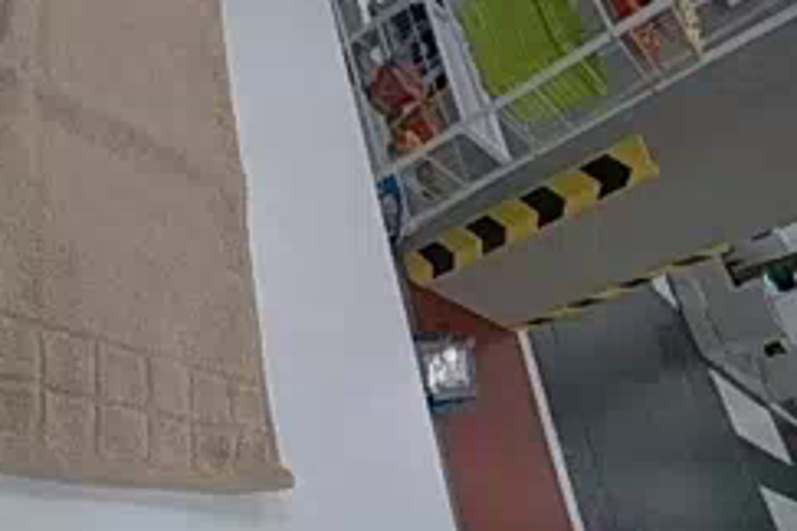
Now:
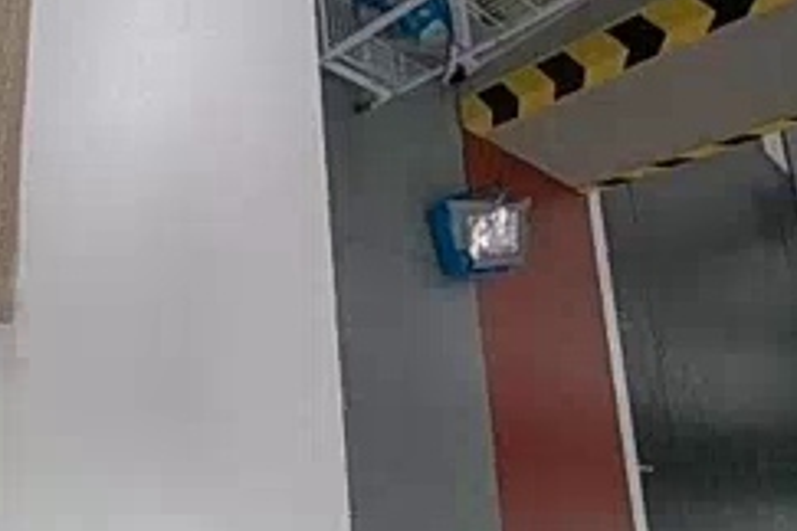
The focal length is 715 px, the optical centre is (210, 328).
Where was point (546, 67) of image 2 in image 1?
[473, 228]
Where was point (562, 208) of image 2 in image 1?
[499, 345]
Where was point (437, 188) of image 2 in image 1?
hidden
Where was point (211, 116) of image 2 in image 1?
[348, 286]
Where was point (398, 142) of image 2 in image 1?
hidden
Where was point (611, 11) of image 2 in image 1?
[522, 184]
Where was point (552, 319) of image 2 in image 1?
[504, 446]
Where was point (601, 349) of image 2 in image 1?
[550, 472]
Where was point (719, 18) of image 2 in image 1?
[605, 188]
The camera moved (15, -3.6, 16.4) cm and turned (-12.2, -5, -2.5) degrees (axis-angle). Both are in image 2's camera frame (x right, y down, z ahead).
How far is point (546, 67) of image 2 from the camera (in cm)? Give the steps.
Same point in image 1: (473, 228)
Lens distortion: small
With the camera's turn undone = (473, 228) rotated by (12.2, 5, 2.5) degrees = (571, 73)
Disparity in x = 571 - 546 = 25 px
Pixels from centre = 571 - 210 = 361 px
Depth = (focal length · move right - pixels from centre · move ahead) / disparity = (715 · 15 - 361 · 16.4) / 25 = (10725 - 5920.4) / 25 = 4804.6 / 25 = 192.2 cm
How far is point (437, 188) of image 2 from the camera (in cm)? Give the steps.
Same point in image 1: hidden, so can't triangulate
Depth ≈ 199.0 cm
